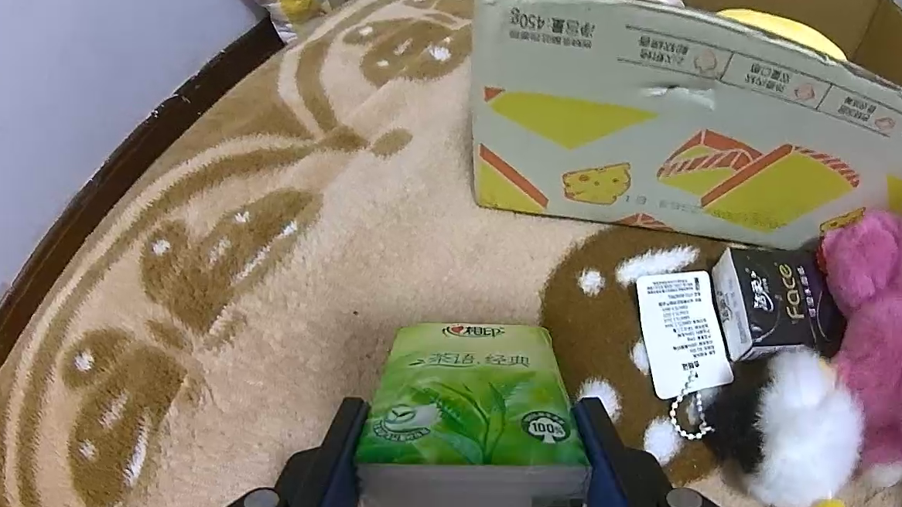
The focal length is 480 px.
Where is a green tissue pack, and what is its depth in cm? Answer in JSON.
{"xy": [468, 446], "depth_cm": 9.9}
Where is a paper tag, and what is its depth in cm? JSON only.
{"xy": [682, 338], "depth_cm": 18.4}
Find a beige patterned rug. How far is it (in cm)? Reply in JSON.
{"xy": [244, 293], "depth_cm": 19.1}
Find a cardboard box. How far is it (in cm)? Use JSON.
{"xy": [609, 108], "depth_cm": 15.0}
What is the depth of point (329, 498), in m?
0.082
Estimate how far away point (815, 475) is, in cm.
12.9
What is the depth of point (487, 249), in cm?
20.6
